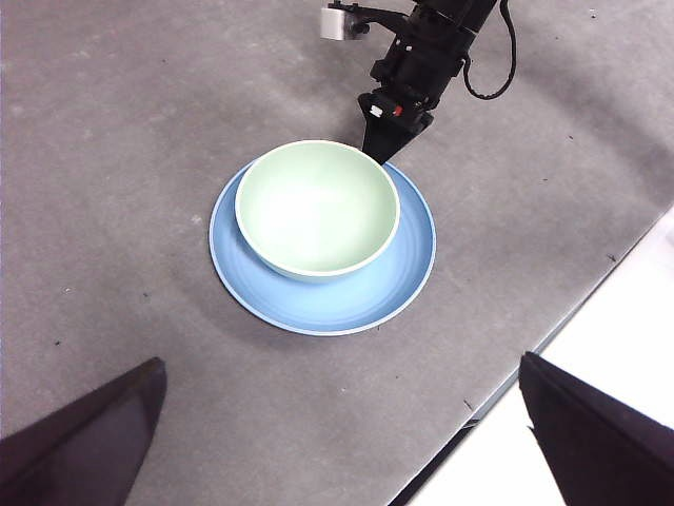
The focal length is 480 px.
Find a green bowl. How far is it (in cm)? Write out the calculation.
Location: (317, 206)
Edges: (248, 243), (385, 174)
Size in the image = sqrt((385 - 248)^2 + (243 - 174)^2) = 153 px
Actual size ≈ 13.9 cm
Depth = focal length * actual size / size in the image = 480 * 13.9 / 153 = 43.6 cm
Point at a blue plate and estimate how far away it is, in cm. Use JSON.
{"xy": [356, 303], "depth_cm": 40.9}
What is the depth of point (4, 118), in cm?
48.4
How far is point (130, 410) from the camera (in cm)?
10.4
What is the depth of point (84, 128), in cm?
48.8
